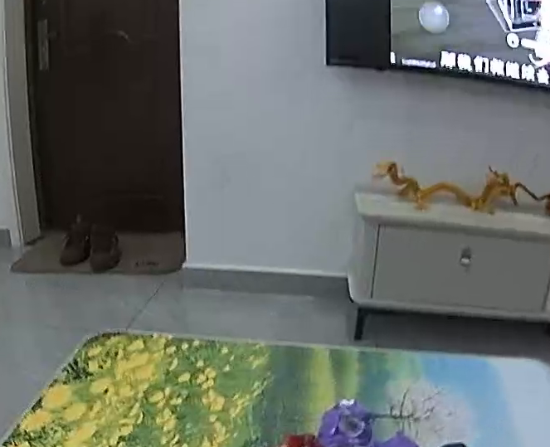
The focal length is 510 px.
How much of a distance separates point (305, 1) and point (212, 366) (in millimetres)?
1354

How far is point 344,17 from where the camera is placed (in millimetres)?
1478

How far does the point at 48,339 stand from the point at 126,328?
0.257 m

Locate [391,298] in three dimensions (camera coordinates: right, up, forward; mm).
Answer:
(351, -214, 1481)

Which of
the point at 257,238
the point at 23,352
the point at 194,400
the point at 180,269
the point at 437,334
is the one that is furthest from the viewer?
the point at 180,269

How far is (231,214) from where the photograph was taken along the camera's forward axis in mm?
1785

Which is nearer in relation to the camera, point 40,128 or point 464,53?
point 464,53

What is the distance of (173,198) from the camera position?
7.810 feet

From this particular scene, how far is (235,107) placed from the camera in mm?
1678

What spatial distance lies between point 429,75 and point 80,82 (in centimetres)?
163.2

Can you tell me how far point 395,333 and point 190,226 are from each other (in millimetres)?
809

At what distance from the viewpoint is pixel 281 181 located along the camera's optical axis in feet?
5.659

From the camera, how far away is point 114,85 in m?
2.294

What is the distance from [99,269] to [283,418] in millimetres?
1736

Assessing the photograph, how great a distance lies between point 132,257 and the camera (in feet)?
7.047

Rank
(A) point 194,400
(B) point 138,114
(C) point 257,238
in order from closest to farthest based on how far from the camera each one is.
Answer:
(A) point 194,400, (C) point 257,238, (B) point 138,114

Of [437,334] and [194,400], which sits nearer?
[194,400]

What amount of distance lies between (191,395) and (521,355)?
52.63 inches

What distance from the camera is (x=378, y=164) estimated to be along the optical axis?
4.995 ft

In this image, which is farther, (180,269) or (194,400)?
(180,269)

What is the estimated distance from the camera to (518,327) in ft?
5.397

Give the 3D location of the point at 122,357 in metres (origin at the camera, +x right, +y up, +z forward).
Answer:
(-0.174, -0.151, 0.548)

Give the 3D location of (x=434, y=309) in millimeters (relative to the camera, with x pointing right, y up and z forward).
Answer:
(487, -249, 1481)
